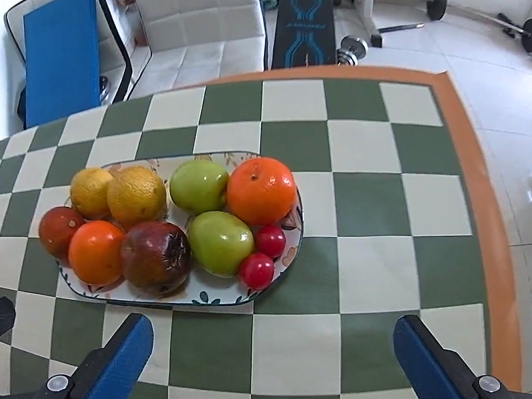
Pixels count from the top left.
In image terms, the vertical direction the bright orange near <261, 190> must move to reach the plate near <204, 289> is down.
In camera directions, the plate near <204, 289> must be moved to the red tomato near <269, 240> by 6 centimetres to the right, 4 centimetres up and 1 centimetre back.
